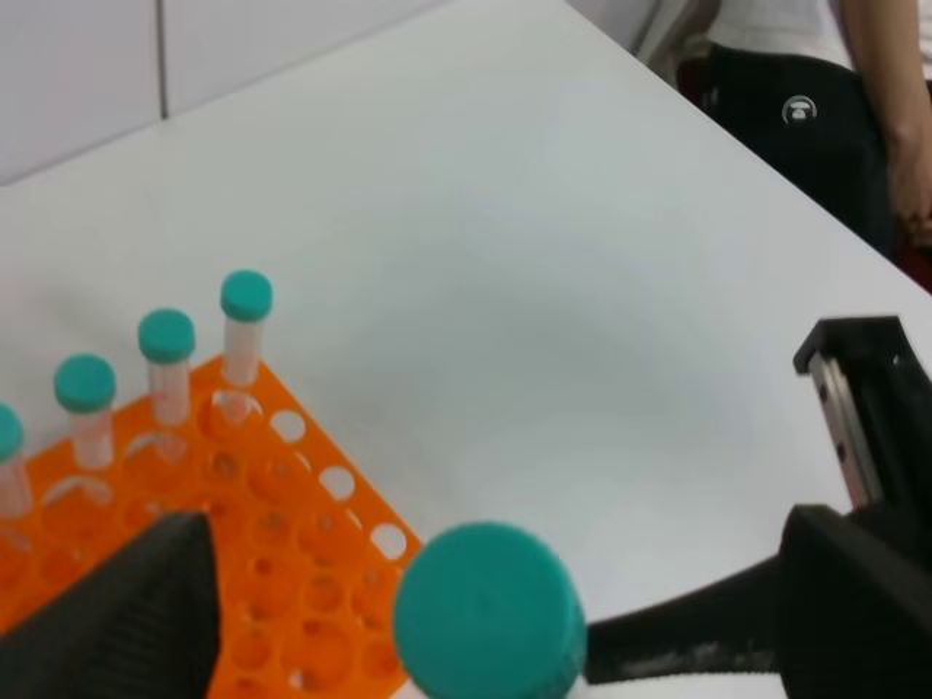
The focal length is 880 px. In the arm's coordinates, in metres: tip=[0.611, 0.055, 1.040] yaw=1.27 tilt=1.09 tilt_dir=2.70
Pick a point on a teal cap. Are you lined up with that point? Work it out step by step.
Teal cap: pixel (490, 625)
Where the gripper would land, going straight down: below the image
Offset right in the image ≈ -0.010 m
Offset up in the image ≈ -0.021 m (measured in the arm's xy plane; from this camera angle, the point appears above the landing spot)
Image right, in the arm's axes = (cos(yaw), sin(yaw)) = (cos(1.27), sin(1.27)) = (0.296, 0.955)
Image up, in the arm's axes = (-sin(yaw), cos(yaw)) = (-0.955, 0.296)
Move = offset right × image right + offset up × image up = -0.010 × (0.296, 0.955) + (-0.021) × (-0.955, 0.296) = (0.017, -0.016) m
Target = tip + move = (0.611, 0.055) + (0.017, -0.016) = (0.628, 0.039) m
Length of the move = √(0.017² + (-0.016)²) = 0.023 m
Lined up (within 0.02 m)? 0.023 ≥ 0.02, so no
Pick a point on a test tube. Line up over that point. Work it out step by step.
Test tube: pixel (85, 382)
Where the gripper would land, going straight down: below the image
Offset right in the image ≈ -0.098 m
Offset up in the image ≈ 0.131 m
Image right, in the arm's axes = (cos(yaw), sin(yaw)) = (cos(1.27), sin(1.27)) = (0.296, 0.955)
Image up, in the arm's axes = (-sin(yaw), cos(yaw)) = (-0.955, 0.296)
Move = offset right × image right + offset up × image up = -0.098 × (0.296, 0.955) + 0.131 × (-0.955, 0.296) = (-0.154, -0.055) m
Target = tip + move = (0.611, 0.055) + (-0.154, -0.055) = (0.457, 0.000) m
Length of the move = √((-0.154)² + (-0.055)²) = 0.164 m
Lined up to begin with (within 0.02 m)? 0.164 ≥ 0.02, so no
